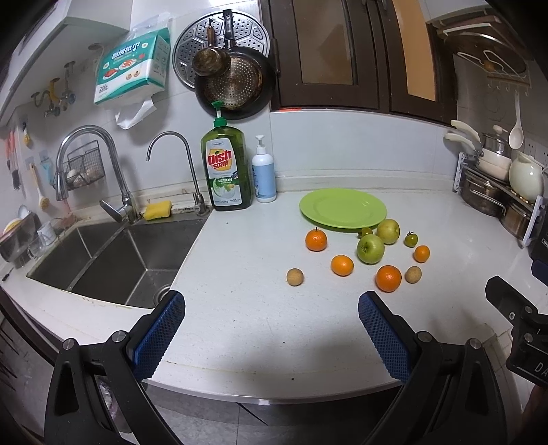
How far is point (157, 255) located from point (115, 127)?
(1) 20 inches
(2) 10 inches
(1) 20 inches

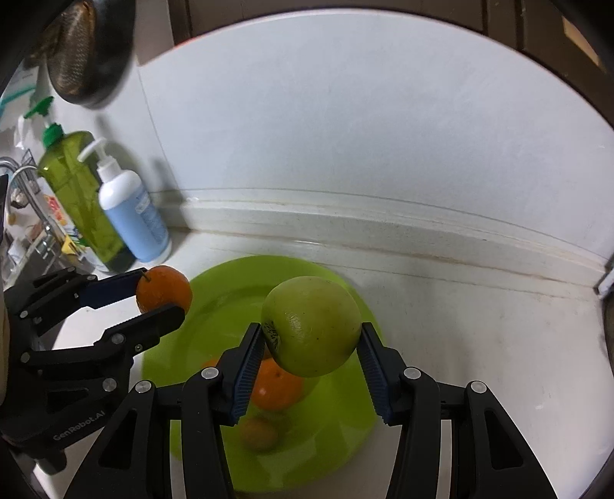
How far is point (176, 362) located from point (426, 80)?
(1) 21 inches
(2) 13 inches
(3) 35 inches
(2) 13 inches

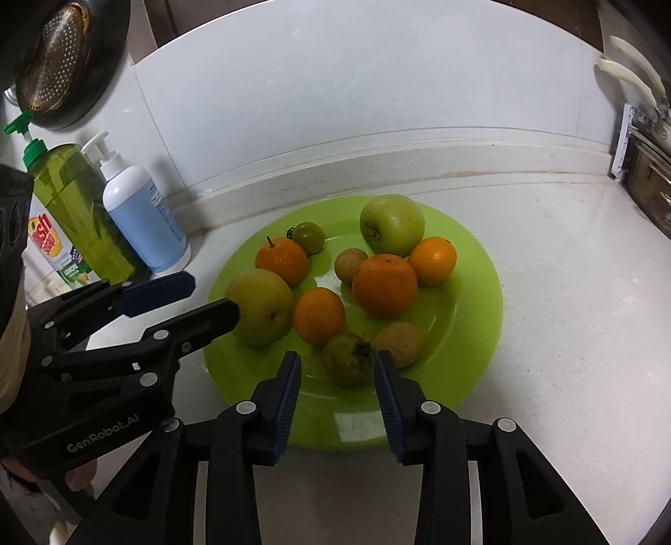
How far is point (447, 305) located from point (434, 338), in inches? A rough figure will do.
1 inch

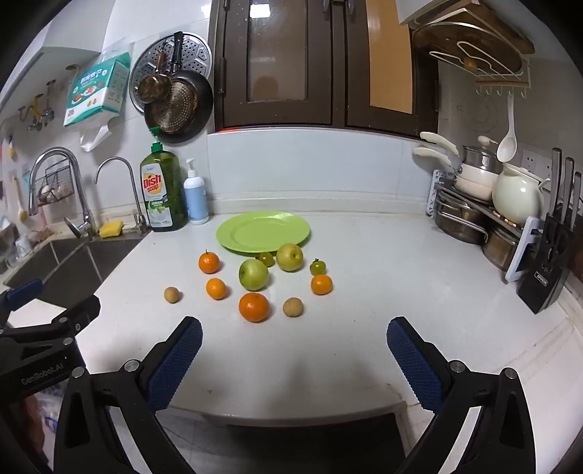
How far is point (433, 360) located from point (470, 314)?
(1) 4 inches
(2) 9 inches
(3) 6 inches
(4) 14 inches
(4) 14 inches

